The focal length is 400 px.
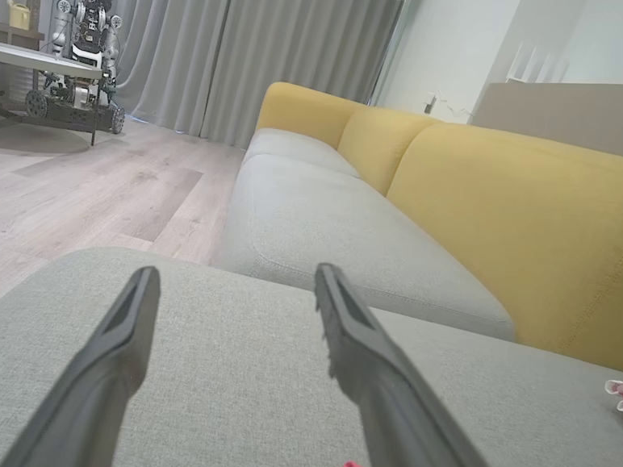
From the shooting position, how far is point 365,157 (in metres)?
2.166

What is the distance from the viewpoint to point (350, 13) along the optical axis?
3350mm

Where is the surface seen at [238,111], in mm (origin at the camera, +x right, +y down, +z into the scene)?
(-655, -1107, 3471)

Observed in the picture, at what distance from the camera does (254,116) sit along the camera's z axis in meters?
3.500

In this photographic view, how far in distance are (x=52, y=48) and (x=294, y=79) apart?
1973 millimetres

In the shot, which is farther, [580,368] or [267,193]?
[267,193]

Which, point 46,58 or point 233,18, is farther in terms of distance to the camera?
point 233,18

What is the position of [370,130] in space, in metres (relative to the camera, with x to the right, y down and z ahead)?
(0.313, -0.563, 2.214)

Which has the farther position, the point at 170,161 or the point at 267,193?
the point at 170,161

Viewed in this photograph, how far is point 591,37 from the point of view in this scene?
1759mm

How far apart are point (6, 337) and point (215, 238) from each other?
3.953ft

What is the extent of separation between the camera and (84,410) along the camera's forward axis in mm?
62

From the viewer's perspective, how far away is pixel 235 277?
530mm

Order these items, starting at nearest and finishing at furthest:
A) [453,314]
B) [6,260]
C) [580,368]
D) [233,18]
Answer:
[580,368], [453,314], [6,260], [233,18]

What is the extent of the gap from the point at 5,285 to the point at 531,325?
119.7 cm

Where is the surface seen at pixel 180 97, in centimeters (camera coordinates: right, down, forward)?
(-117.9, -123.8, 338.1)

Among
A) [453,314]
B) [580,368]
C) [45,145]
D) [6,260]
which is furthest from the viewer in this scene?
[45,145]

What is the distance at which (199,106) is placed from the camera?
3.419 metres

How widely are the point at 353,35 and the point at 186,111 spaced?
159.9 cm

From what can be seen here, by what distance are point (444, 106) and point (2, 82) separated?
9.656 ft

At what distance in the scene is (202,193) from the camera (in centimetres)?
193.8

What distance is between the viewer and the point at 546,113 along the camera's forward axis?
1491 millimetres

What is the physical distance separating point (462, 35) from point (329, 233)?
1.869 metres
